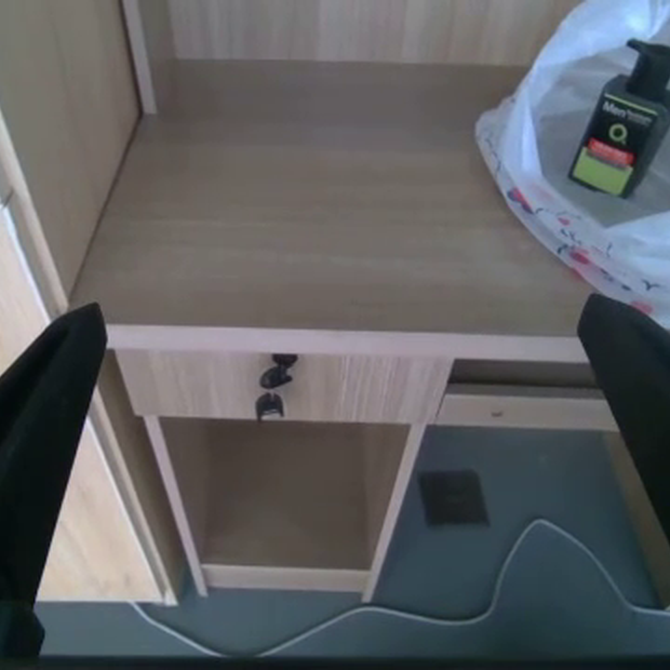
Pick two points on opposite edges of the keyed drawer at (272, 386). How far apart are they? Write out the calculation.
True size ≈ 28.6 cm
Edge pixels: (124, 382), (442, 391)
Size in pixels = √((442 - 124)² + (391 - 382)²) = 318 px
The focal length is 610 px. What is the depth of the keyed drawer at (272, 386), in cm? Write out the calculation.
Depth = focal length · true size / size in pixels = 610 · 28.6 / 318 = 54.9 cm
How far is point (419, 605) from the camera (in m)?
1.01
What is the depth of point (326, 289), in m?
0.50
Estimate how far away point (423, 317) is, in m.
0.48
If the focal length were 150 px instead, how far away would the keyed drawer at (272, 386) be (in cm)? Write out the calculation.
Depth = focal length · true size / size in pixels = 150 · 28.6 / 318 = 13.5 cm
